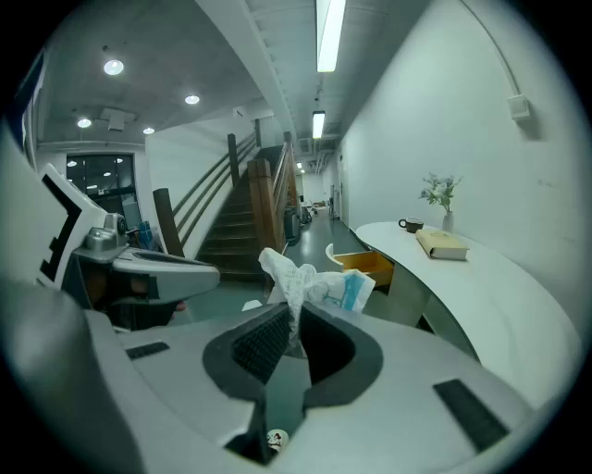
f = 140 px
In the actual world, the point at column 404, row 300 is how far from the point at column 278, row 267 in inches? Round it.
Somewhere around 25 in.
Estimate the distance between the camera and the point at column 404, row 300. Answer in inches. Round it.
19 in or so.
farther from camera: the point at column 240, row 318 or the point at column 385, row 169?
My answer is the point at column 385, row 169.
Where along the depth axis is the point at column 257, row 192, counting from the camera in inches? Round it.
It's roughly 44 in from the lens.
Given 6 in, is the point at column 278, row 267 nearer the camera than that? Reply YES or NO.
YES.
